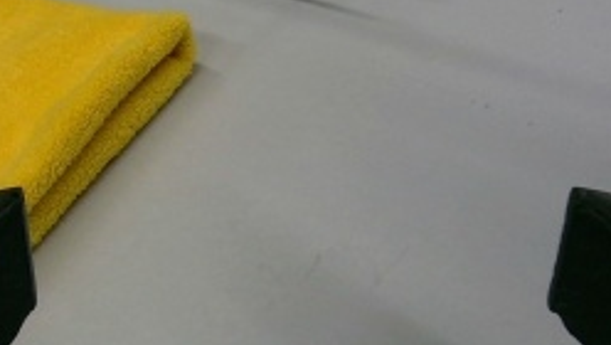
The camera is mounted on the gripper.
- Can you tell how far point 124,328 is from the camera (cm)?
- 15.5 cm.
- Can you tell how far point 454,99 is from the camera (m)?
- 0.195 m.
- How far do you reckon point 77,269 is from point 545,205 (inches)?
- 5.8 in.
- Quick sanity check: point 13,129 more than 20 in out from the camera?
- No.
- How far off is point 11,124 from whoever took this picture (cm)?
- 19.6 cm.
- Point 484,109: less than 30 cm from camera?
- Yes.
